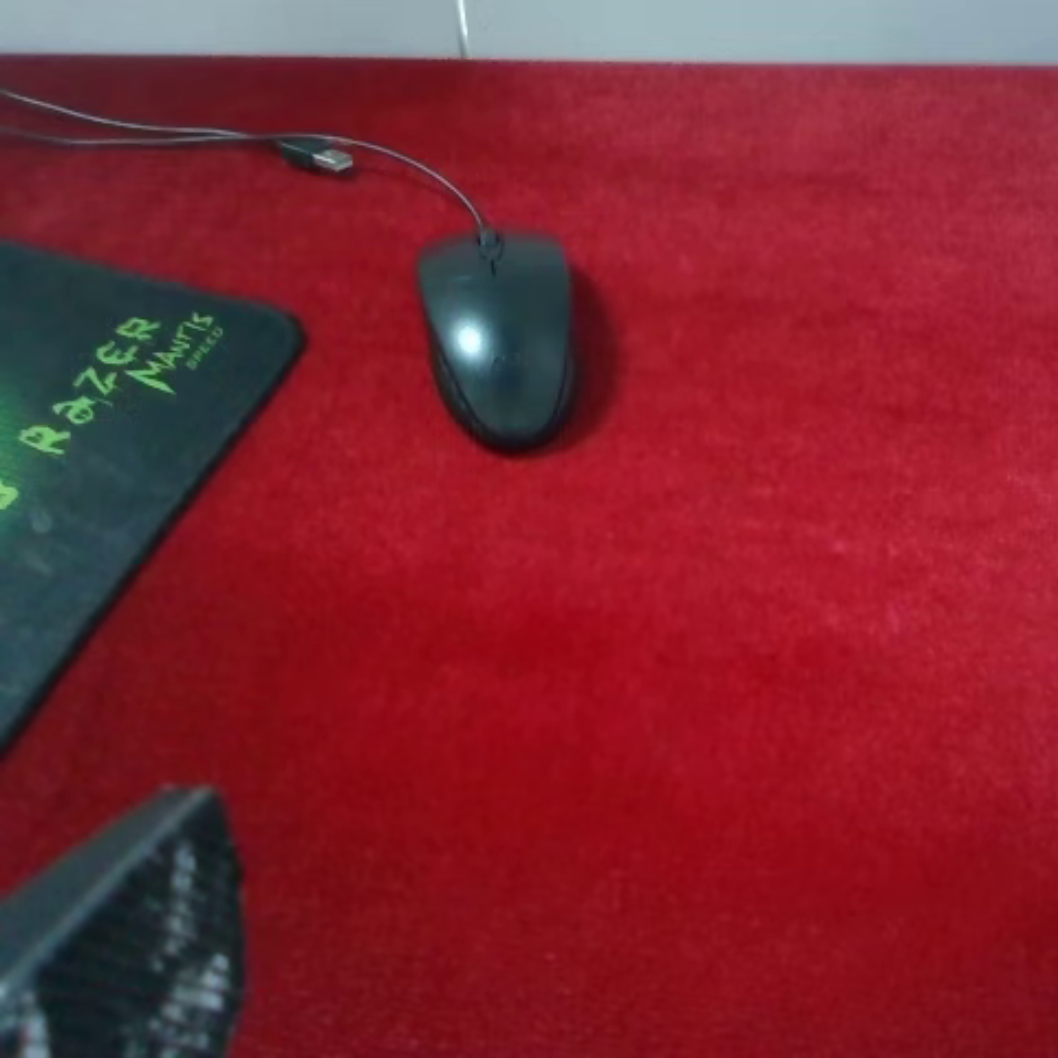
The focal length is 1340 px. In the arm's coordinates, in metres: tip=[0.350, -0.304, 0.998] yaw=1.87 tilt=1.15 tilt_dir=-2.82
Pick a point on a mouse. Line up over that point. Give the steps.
Mouse: at (497, 287)
Going straight down, the gripper lands: below the picture
Offset right in the picture ≈ -0.075 m
Offset up in the picture ≈ 0.337 m
Picture right, in the arm's axes = (cos(yaw), sin(yaw)) = (cos(1.87), sin(1.87)) = (-0.295, 0.956)
Picture up, in the arm's axes = (-sin(yaw), cos(yaw)) = (-0.956, -0.295)
Move = offset right × picture right + offset up × picture up = -0.075 × (-0.295, 0.956) + 0.337 × (-0.956, -0.295) = (-0.300, -0.171) m
New position = tip + move = (0.350, -0.304) + (-0.300, -0.171) = (0.050, -0.475) m
Distance to move = √((-0.300)² + (-0.171)²) = 0.345 m
Lined up already (within 0.02 m)? 0.345 ≥ 0.02, so no
